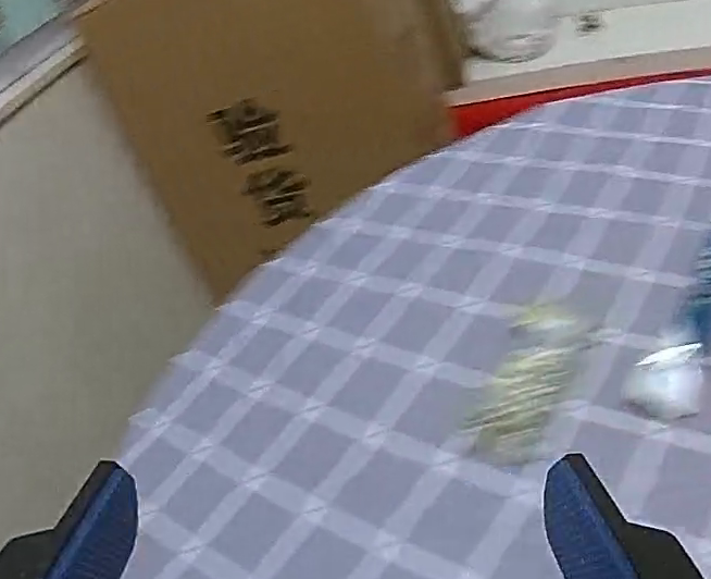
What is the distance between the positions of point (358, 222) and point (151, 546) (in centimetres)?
21.4

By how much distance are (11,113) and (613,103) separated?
0.81 meters

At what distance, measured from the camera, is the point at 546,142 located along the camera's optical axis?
1.271 ft

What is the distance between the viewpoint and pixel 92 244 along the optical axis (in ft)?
3.27

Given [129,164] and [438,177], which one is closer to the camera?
[438,177]

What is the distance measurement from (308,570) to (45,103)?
0.91 m

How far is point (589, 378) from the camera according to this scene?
0.25 m

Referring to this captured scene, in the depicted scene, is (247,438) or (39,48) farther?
(39,48)

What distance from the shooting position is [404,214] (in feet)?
1.24

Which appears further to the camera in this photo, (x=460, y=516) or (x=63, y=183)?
(x=63, y=183)

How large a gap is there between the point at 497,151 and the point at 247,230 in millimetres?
779

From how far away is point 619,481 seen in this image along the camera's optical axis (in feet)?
0.68

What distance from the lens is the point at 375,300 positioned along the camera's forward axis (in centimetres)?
32.6

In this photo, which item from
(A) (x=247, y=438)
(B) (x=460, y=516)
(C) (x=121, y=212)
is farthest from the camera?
(C) (x=121, y=212)

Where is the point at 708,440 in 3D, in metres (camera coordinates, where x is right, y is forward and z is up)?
(0.122, 0.206, -0.052)

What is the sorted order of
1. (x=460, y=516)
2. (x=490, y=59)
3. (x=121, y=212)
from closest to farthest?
(x=460, y=516), (x=121, y=212), (x=490, y=59)

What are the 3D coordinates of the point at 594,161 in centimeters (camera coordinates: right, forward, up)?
(13.3, 35.5, 7.1)

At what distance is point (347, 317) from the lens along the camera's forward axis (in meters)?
0.32

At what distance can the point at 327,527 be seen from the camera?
23.3 cm

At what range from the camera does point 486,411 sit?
251mm

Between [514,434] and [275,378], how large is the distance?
0.12m

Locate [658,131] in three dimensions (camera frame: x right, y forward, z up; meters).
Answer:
(0.177, 0.358, 0.092)

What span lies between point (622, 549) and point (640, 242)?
23.6cm
